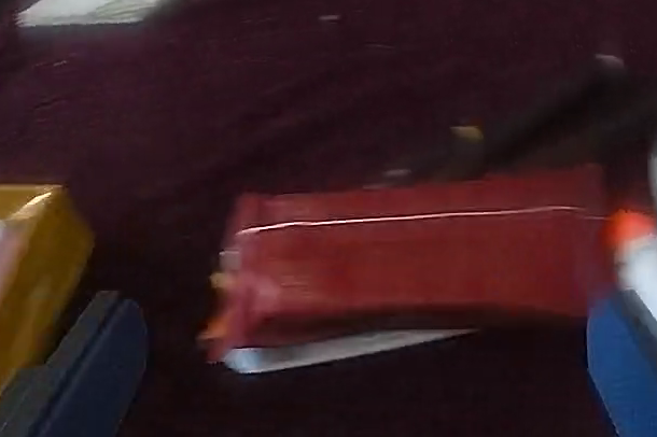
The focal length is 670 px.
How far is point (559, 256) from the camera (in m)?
0.246
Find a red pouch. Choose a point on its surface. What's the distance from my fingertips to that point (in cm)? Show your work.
Where the fingertips would meet: pixel (372, 311), depth ~ 12.9 cm
Red pouch: pixel (502, 249), depth ~ 24.9 cm
Ahead = object depth - fingertip depth = 24.9 - 12.9 = 12.0 cm
Right of the fingertips ~ 5.1 cm
Down from the fingertips ~ 1.0 cm
Total distance = sqrt(ahead**2 + right**2 + down**2) = sqrt(12.0**2 + 5.1**2 + 1.0**2) = 13.1 cm
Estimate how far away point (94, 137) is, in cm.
42.9
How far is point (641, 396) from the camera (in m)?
0.087
